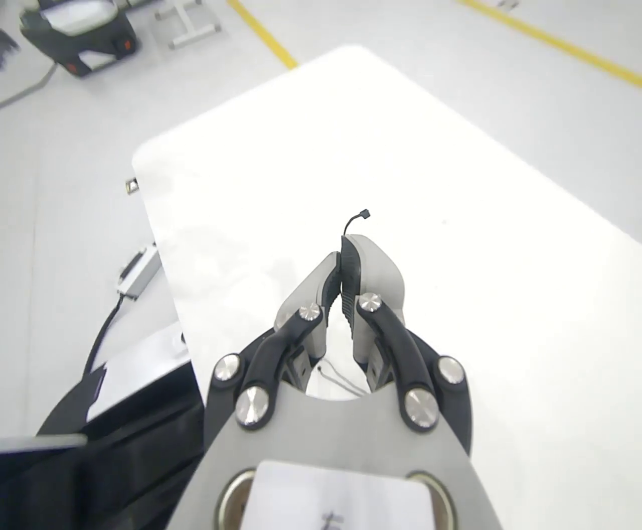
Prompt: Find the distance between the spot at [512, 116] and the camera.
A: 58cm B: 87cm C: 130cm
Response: C: 130cm

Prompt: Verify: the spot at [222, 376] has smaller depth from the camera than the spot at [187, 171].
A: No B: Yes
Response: B: Yes

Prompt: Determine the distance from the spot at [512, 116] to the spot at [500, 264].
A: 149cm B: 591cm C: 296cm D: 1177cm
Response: A: 149cm

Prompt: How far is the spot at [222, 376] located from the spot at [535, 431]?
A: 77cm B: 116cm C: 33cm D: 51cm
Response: C: 33cm

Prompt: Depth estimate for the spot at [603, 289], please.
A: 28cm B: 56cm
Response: A: 28cm

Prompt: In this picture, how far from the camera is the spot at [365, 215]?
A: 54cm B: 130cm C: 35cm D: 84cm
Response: C: 35cm

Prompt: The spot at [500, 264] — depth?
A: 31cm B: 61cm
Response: A: 31cm

